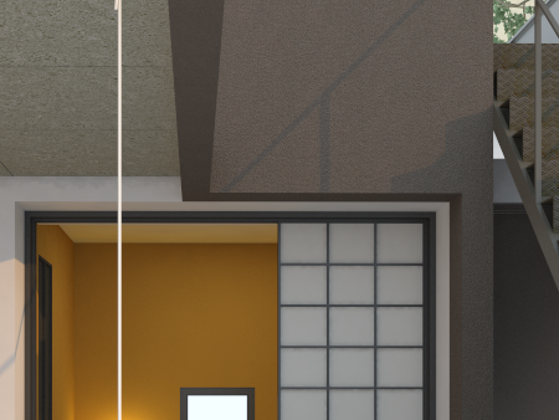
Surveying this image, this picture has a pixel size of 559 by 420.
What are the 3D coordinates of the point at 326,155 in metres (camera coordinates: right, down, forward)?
(0.26, -0.29, 6.29)

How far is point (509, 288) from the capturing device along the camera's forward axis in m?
6.68

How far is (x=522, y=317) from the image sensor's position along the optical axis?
6660 millimetres

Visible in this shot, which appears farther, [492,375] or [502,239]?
[502,239]

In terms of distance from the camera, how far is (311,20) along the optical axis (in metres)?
6.40

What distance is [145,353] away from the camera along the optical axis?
9.47 m

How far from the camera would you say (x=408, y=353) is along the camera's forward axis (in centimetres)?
694

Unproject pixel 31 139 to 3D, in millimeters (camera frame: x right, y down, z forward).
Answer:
(-1232, -347, 5501)

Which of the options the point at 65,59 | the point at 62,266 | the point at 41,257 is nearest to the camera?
the point at 65,59

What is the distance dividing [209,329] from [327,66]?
3.76 meters

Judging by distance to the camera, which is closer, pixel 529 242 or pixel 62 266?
pixel 529 242

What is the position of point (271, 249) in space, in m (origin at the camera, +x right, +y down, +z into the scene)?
(-0.07, 0.34, 9.69)

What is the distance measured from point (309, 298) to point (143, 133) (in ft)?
6.53

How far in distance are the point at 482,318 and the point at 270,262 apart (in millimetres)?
3673

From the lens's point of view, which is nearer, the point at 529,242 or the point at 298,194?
the point at 298,194

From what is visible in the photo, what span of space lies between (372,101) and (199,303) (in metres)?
3.72

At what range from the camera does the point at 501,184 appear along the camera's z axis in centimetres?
666

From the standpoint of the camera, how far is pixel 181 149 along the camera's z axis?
5078mm

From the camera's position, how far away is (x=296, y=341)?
6.90 metres

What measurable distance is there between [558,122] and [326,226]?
1.58 meters

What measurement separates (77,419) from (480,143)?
466cm

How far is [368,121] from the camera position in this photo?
6.34 meters

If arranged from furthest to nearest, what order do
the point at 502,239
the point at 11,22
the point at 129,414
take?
the point at 129,414 → the point at 502,239 → the point at 11,22
